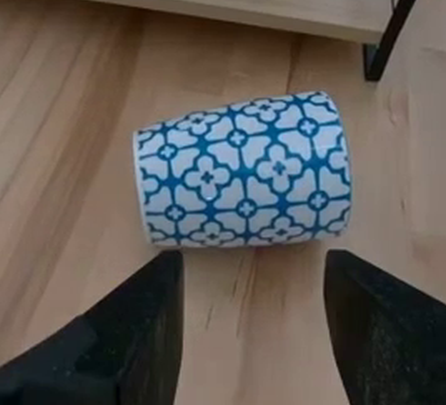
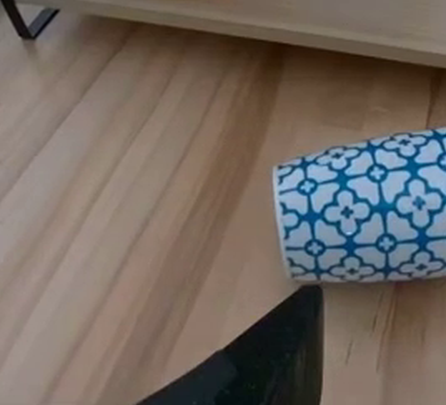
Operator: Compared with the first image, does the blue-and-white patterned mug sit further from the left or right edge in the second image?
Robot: left
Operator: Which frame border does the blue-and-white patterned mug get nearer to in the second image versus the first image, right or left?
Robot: right
